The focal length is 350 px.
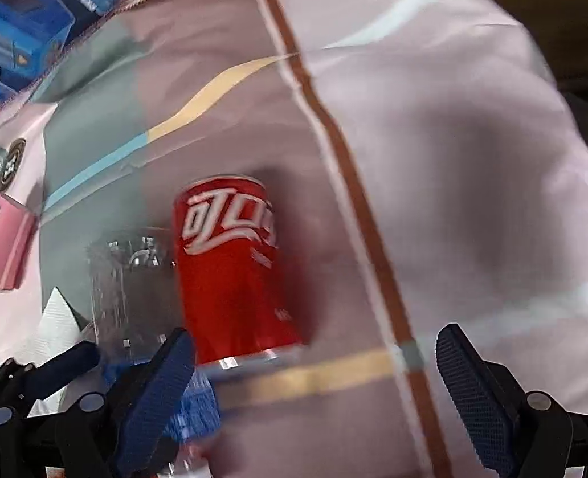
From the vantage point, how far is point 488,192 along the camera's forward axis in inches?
6.23

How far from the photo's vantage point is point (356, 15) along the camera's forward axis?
0.200m

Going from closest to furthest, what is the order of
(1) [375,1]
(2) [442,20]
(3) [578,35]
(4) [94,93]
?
1. (2) [442,20]
2. (1) [375,1]
3. (4) [94,93]
4. (3) [578,35]

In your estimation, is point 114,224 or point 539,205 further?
point 114,224

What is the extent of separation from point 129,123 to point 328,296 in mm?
229

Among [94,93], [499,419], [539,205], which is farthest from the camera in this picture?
[94,93]

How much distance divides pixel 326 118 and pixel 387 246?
86 mm

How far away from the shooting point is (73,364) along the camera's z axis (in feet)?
0.554

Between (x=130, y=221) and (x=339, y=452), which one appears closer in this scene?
(x=339, y=452)

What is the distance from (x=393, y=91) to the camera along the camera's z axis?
17.7 cm

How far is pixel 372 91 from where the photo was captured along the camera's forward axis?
0.183 m

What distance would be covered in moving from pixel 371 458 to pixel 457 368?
4.25 inches

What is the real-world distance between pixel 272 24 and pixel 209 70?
6.0cm

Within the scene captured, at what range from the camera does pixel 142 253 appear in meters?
0.174

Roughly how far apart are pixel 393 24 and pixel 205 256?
0.179 metres

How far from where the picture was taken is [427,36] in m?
0.172

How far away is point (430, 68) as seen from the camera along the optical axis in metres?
0.164

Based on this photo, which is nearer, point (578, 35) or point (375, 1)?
point (375, 1)

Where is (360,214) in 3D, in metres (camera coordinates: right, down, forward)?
(0.037, -0.014, 0.193)

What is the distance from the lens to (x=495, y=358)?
0.152 m

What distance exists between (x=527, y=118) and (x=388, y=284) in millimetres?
116

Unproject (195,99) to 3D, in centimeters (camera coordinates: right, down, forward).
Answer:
(-7.7, -10.7, 24.8)

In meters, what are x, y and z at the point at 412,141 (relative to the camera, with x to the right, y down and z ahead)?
(0.064, -0.053, 0.177)
